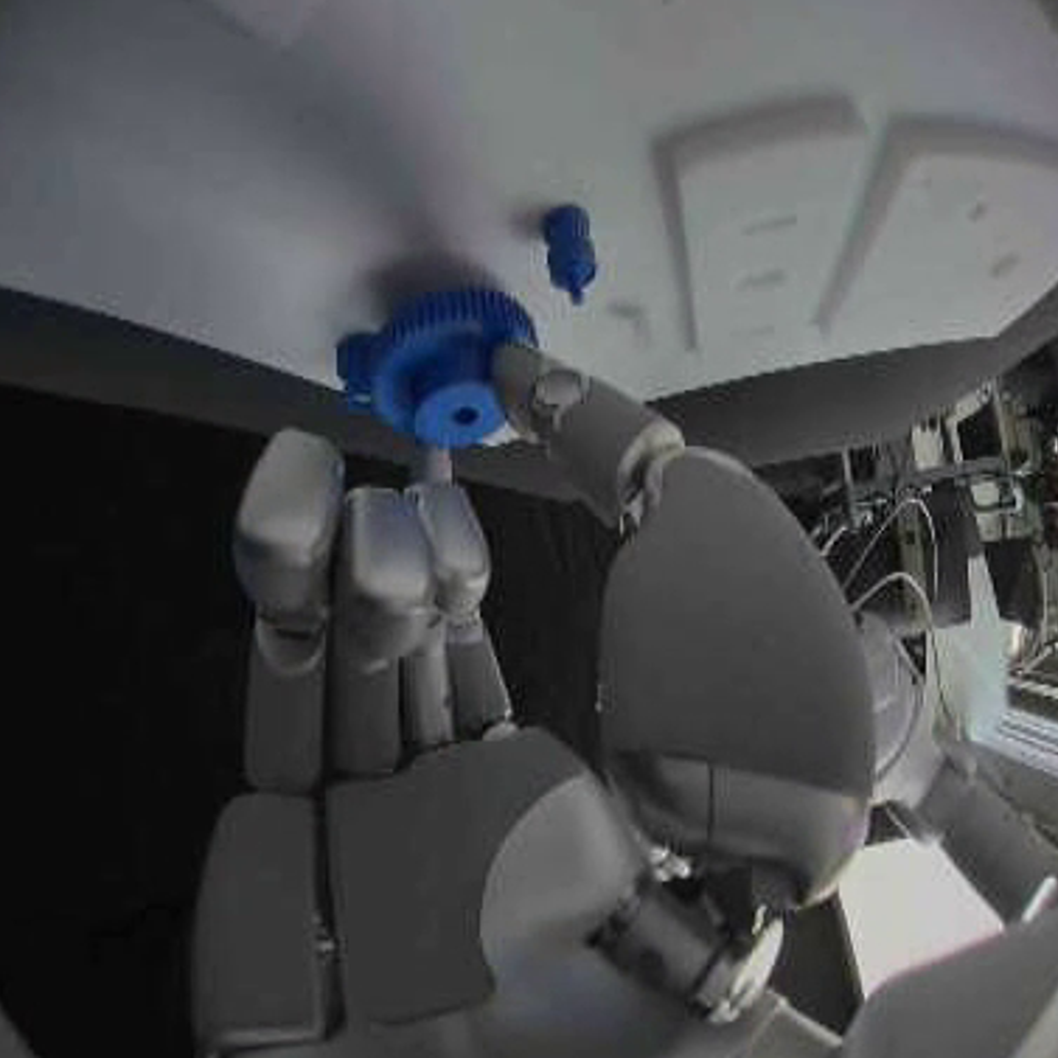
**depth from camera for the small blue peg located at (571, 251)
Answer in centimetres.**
The small blue peg located at (571, 251) sits about 9.1 centimetres away.

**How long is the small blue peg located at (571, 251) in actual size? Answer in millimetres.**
That's around 23 millimetres.

